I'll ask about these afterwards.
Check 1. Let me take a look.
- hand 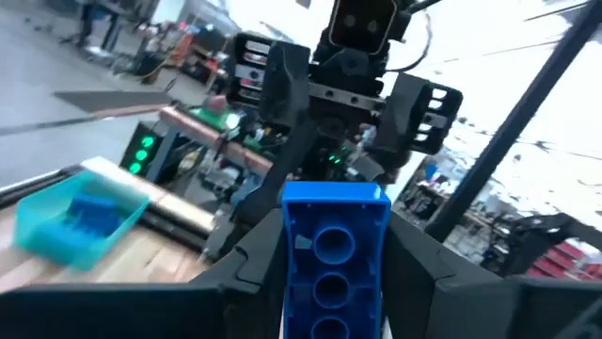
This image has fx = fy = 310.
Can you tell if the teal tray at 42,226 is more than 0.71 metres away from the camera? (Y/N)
N
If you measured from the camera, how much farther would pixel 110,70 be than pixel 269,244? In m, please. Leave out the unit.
5.06
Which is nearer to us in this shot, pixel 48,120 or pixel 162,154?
pixel 162,154
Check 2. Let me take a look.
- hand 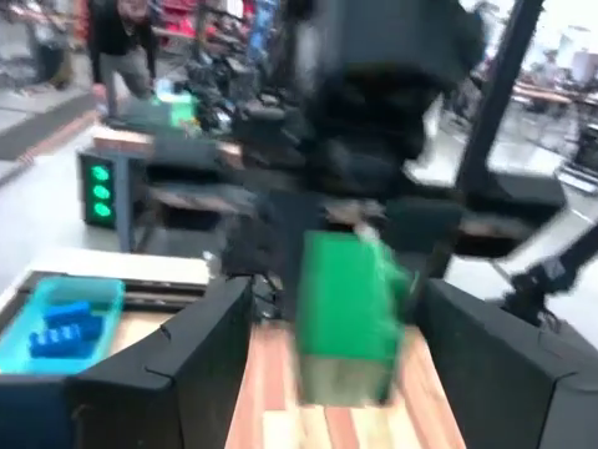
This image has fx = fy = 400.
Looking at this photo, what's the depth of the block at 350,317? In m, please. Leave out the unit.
0.09
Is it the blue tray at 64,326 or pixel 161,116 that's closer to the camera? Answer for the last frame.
blue tray at 64,326
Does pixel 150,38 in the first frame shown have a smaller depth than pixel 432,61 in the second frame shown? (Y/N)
N
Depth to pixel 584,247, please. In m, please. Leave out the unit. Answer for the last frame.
0.72
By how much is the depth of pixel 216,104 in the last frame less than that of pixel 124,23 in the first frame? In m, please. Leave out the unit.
3.63
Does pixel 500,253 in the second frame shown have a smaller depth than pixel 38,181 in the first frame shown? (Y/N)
Y
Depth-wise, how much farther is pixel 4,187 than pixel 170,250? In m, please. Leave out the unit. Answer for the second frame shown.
0.68
